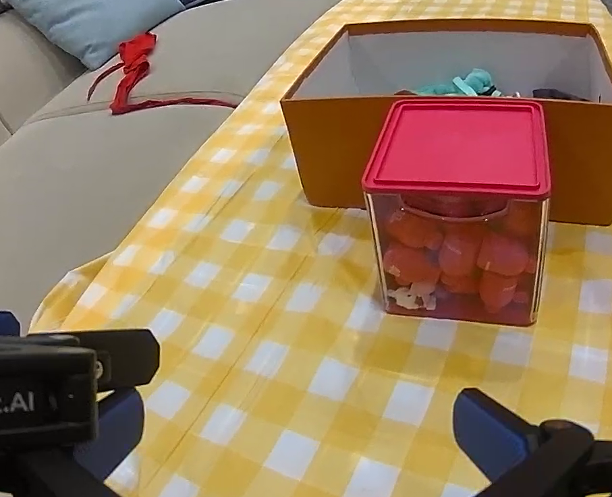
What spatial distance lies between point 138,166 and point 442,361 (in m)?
0.50

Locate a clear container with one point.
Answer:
[460, 250]

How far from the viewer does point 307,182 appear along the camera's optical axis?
0.48 metres

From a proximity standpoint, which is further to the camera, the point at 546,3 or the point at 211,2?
the point at 211,2

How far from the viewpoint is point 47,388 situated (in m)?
0.08

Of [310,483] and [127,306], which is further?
[127,306]

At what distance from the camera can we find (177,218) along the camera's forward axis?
21.29 inches

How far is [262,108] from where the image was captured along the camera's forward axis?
69.9cm

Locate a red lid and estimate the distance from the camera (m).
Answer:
(463, 145), 0.319 m

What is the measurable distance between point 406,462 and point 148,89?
821 millimetres

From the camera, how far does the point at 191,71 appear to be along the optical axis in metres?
0.91

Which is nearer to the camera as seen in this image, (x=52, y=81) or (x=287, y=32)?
(x=287, y=32)

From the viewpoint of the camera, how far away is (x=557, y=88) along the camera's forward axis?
1.690 feet

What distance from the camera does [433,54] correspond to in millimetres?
550

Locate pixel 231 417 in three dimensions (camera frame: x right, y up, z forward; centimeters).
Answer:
(-5.2, -11.7, 33.5)

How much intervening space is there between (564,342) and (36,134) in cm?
97.2

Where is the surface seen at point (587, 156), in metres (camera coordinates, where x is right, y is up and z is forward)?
(0.223, 0.075, 0.352)

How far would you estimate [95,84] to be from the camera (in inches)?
38.63

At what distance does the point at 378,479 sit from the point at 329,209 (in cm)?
27.4
